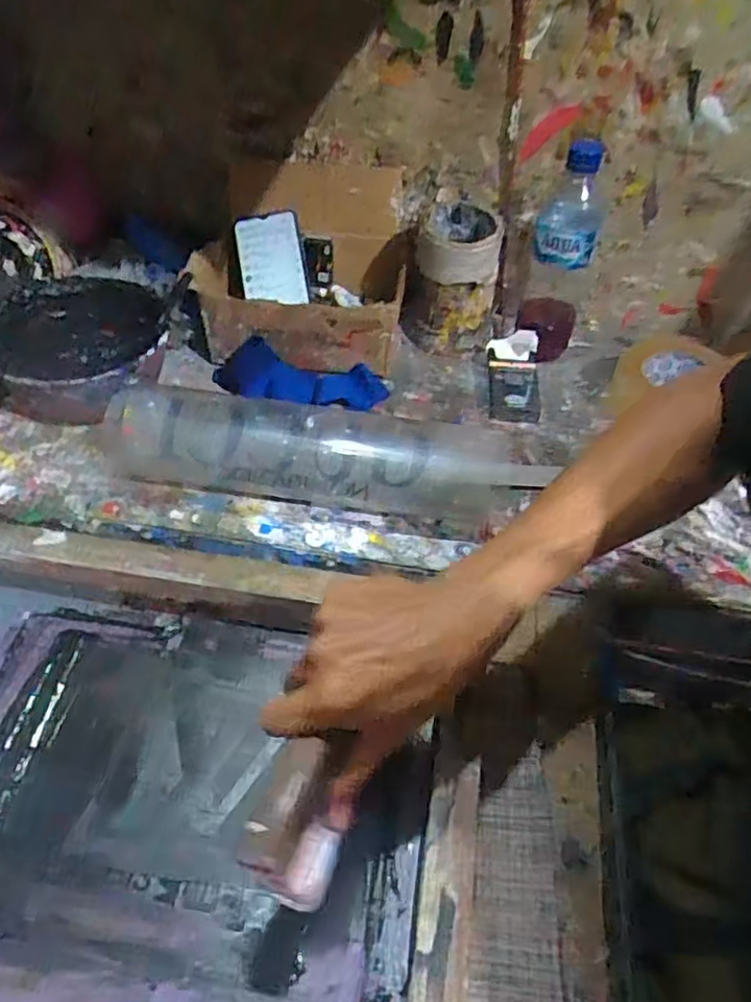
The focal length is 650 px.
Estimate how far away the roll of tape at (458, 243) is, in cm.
71.7
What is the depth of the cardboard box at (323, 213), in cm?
72.9
